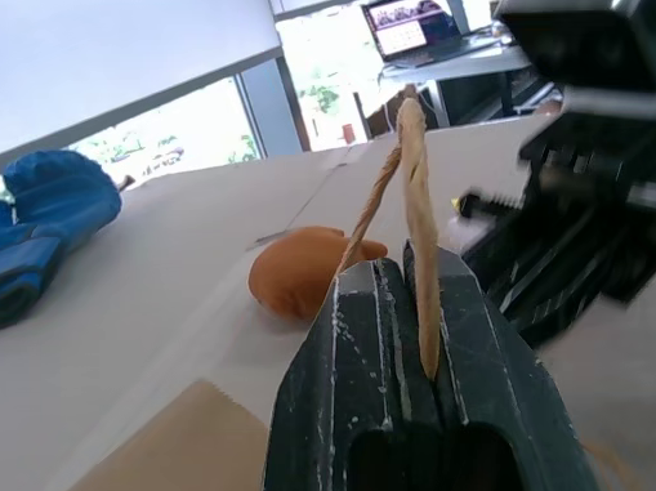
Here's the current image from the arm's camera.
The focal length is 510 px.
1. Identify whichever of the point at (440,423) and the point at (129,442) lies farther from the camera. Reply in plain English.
Probably the point at (129,442).
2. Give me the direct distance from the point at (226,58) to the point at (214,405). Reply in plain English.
Around 1098 mm, point to point.
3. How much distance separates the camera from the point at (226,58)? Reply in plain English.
Somewhere near 1235 mm.
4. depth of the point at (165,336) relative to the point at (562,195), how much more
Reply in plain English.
My estimate is 239 mm.
